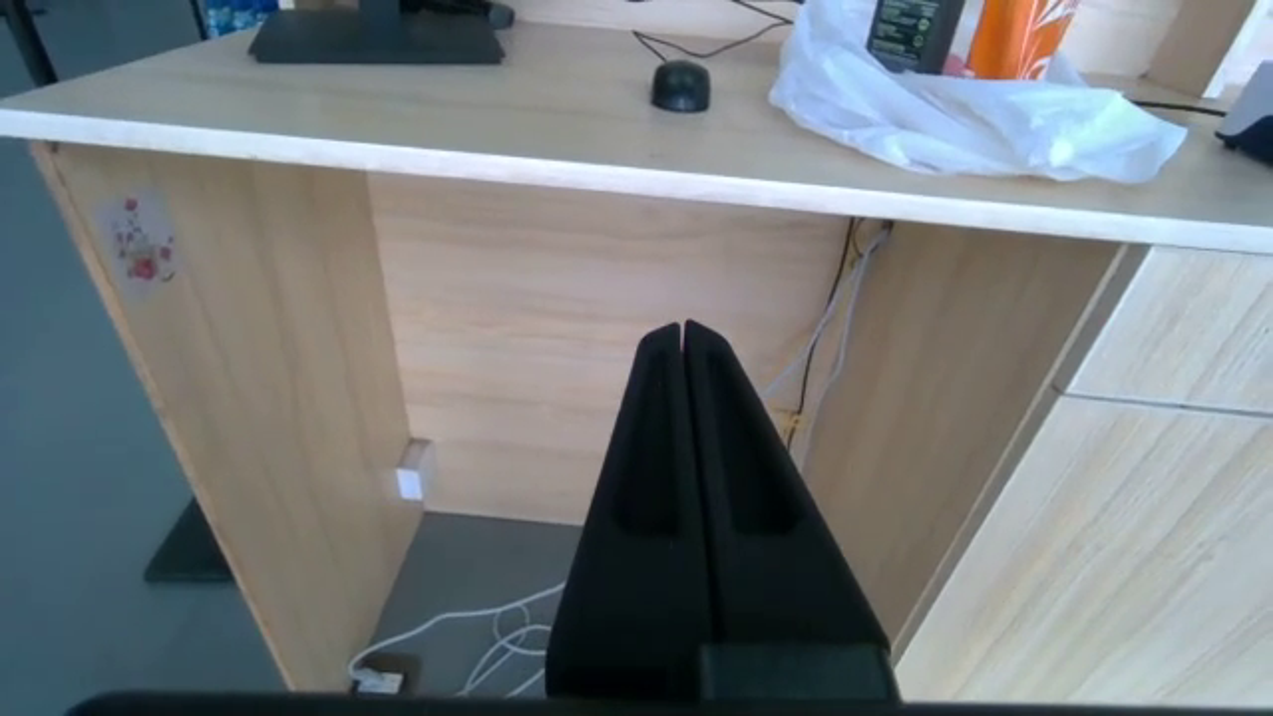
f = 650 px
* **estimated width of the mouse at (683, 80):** 5.0 centimetres.
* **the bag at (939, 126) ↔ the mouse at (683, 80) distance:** 21.9 centimetres.
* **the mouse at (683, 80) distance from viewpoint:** 56.5 centimetres.
